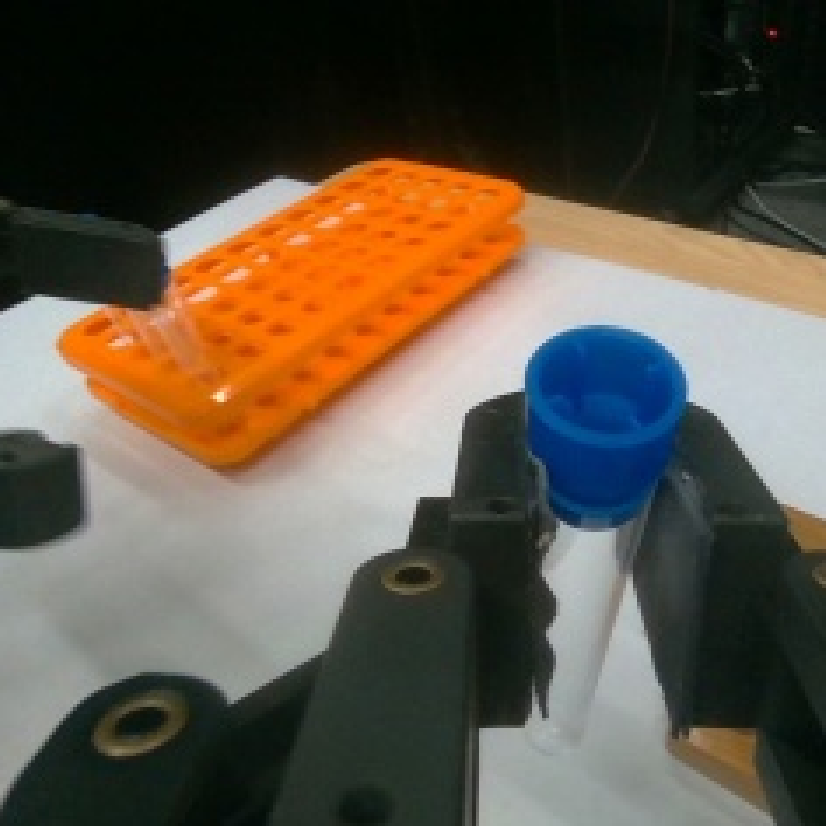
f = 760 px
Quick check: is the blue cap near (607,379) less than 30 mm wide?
yes
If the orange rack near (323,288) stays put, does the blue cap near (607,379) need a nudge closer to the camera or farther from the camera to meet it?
farther
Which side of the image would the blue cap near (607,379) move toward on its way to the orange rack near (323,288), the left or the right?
left
